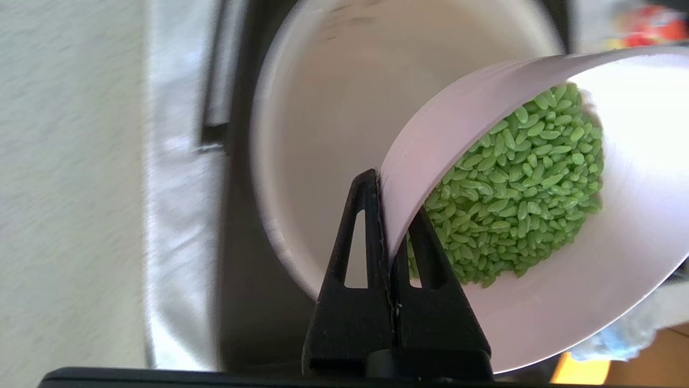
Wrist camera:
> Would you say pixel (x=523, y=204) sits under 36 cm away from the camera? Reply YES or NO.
YES
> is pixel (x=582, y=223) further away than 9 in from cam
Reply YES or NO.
NO
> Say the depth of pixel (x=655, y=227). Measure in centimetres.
13.5 cm or so.
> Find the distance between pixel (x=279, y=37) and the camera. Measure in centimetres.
I'd say 17.9 cm.
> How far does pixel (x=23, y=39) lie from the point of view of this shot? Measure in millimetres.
Approximately 259 mm.
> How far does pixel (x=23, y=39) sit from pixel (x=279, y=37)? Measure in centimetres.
Estimated: 22.3 cm.
